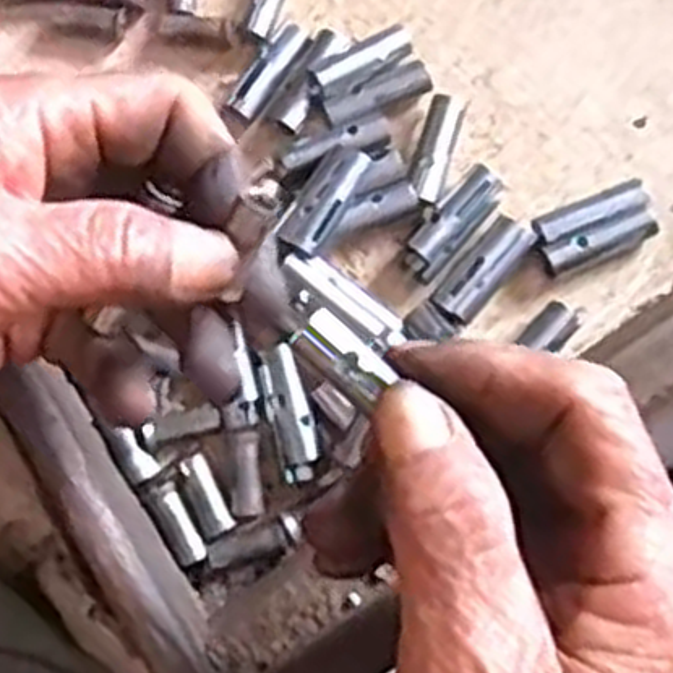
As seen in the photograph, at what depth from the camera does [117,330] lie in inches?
10.92

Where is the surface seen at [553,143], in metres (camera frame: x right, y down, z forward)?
(0.072, -0.065, 0.384)

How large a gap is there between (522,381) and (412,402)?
0.075ft

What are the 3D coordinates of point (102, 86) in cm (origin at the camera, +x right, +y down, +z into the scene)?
(-5.3, -5.6, 25.0)

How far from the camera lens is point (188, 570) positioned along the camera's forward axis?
0.36 meters

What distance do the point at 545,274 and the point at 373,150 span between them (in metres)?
0.07

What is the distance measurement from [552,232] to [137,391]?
163 millimetres

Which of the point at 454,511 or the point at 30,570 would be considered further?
the point at 30,570

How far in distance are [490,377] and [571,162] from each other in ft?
0.52

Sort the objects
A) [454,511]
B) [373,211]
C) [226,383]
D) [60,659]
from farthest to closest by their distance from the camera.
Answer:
[60,659] → [373,211] → [226,383] → [454,511]

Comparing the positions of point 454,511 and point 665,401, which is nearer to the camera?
point 454,511

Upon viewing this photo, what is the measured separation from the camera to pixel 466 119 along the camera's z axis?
0.38 metres

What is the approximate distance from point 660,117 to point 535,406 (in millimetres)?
180

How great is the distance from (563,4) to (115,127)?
7.82 inches

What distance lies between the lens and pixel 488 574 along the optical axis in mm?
226

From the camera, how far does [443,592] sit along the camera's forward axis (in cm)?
22.3

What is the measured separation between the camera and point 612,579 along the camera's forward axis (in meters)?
0.23

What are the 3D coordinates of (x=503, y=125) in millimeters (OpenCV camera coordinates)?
(56, -71, 384)

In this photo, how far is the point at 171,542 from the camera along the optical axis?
35.7 cm

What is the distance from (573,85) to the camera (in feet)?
1.27

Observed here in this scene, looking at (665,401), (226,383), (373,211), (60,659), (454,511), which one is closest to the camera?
(454,511)

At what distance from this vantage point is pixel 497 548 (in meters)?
0.23

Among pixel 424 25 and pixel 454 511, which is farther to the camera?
pixel 424 25
